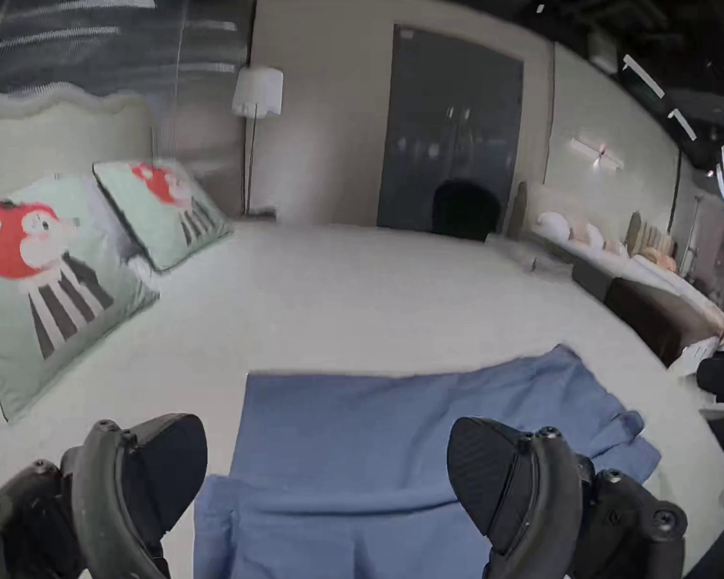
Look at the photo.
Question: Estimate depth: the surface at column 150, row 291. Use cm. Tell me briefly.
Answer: Looks like 47 centimetres.

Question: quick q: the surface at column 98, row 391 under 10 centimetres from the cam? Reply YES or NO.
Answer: NO

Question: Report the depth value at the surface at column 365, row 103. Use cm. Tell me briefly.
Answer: Depth: 221 centimetres.

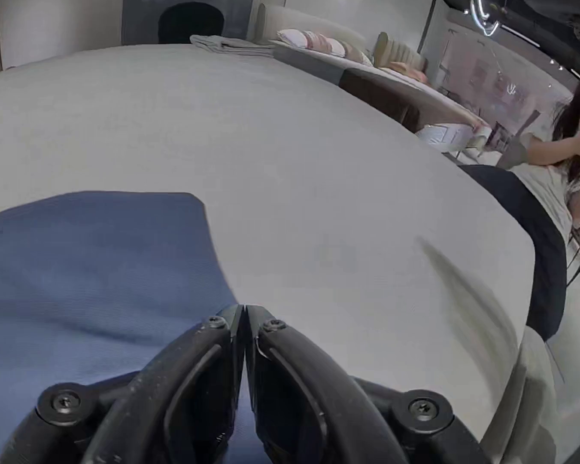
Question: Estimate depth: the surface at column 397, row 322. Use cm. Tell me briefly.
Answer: Looks like 17 centimetres.

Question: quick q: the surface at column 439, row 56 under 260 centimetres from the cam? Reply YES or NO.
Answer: NO

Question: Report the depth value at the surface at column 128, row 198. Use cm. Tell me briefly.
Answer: Depth: 16 centimetres.

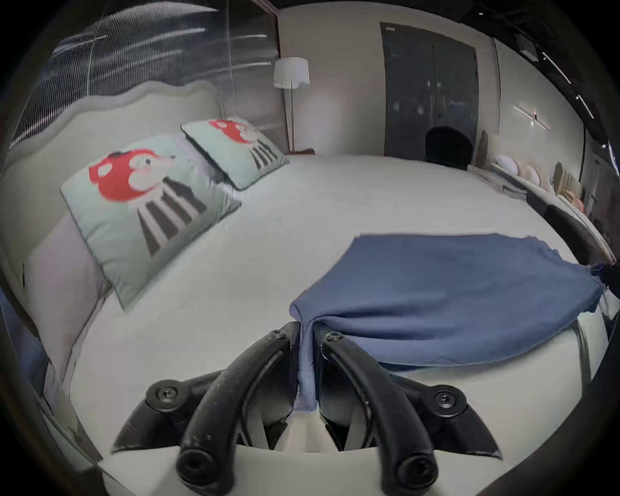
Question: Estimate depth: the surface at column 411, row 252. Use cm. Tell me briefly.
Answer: Looks like 29 centimetres.

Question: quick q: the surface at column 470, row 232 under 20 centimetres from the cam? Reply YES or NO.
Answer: NO

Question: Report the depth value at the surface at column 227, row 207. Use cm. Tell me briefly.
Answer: Depth: 47 centimetres.

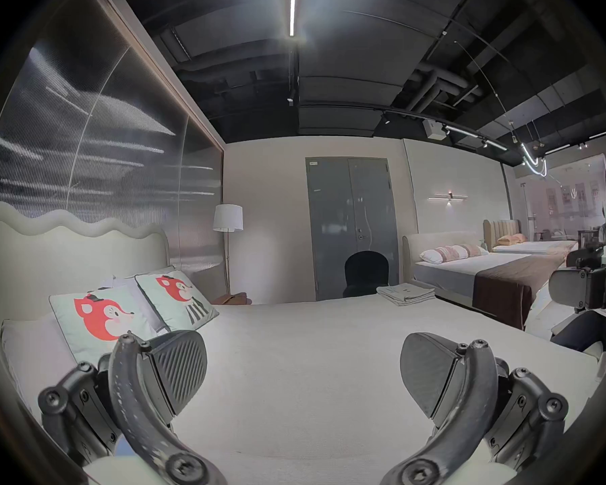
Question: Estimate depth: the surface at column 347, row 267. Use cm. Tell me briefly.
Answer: Looks like 208 centimetres.

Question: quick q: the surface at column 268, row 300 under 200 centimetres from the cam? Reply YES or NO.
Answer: NO

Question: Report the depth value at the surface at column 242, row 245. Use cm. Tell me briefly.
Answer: Depth: 288 centimetres.

